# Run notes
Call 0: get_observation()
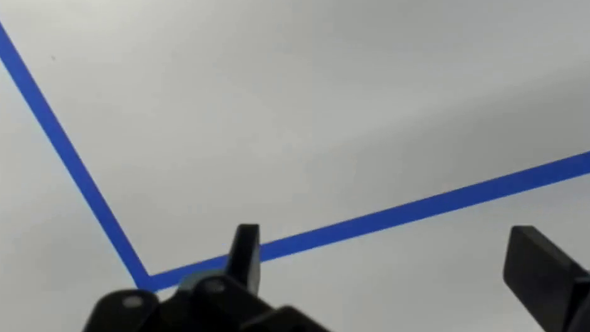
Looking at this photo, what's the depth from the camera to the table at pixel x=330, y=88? 47.3 cm
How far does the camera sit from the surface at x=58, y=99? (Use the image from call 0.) 51.6 cm
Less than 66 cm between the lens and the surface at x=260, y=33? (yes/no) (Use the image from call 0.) yes
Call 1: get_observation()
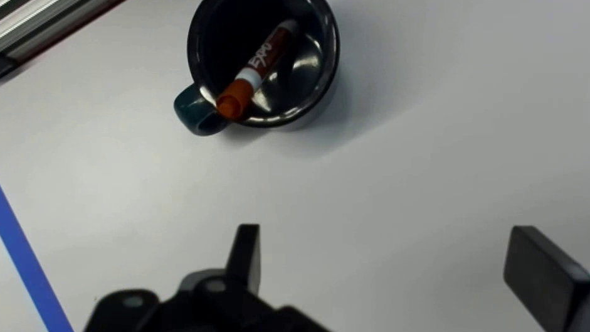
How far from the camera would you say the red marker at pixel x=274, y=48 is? 33.9 cm
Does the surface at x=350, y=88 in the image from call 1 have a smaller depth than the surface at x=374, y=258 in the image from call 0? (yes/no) yes
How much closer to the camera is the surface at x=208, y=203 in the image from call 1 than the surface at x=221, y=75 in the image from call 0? 7.4 cm
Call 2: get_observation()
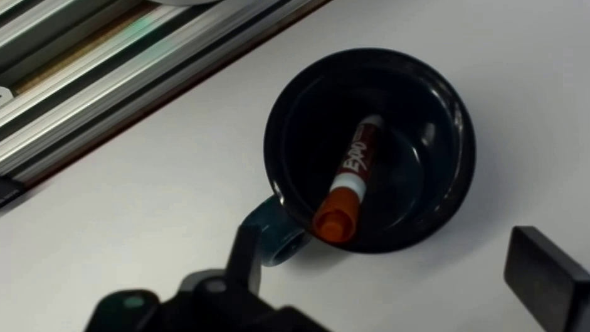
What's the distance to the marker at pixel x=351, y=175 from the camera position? 22.8 cm
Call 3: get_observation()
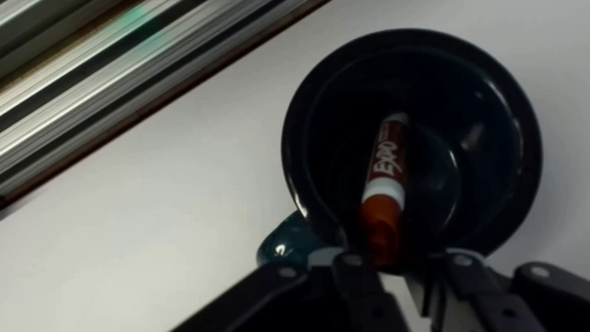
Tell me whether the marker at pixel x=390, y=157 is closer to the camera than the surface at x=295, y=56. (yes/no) yes
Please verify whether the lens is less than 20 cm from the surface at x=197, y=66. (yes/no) no
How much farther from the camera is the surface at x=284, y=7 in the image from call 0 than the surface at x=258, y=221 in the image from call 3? 17.2 cm
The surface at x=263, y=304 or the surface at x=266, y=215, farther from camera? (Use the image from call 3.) the surface at x=266, y=215
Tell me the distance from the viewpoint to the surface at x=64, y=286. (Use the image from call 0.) 61.5 cm
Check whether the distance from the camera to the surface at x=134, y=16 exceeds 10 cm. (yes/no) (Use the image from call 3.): yes
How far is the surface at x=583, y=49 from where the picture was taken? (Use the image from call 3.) 28.2 cm
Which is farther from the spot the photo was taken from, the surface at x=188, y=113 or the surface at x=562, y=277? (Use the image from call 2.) the surface at x=188, y=113
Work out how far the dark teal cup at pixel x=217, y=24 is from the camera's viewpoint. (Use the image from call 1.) 32.7 cm
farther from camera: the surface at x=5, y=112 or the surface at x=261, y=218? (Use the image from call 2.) the surface at x=5, y=112
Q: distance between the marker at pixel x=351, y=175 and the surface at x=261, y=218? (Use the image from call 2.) 5.1 cm
